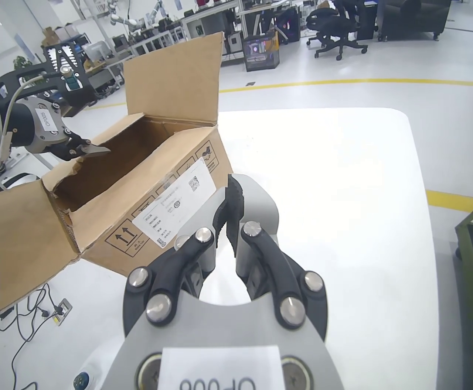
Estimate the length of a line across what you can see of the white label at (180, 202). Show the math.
Physical size ≈ 12.8 cm
Edge pixels: (146, 235), (210, 175)
Size in pixels = √((210 - 146)² + (235 - 175)²) = 88 px
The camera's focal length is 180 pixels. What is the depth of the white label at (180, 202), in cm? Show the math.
Depth = focal length × physical size / size in pixels = 180 × 12.8 / 88 = 26.2 cm
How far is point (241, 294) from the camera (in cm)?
25.9
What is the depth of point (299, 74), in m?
2.072
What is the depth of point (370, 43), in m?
2.173
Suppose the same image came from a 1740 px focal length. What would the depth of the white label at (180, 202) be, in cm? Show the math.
Depth = focal length × physical size / size in pixels = 1740 × 12.8 / 88 = 253.1 cm
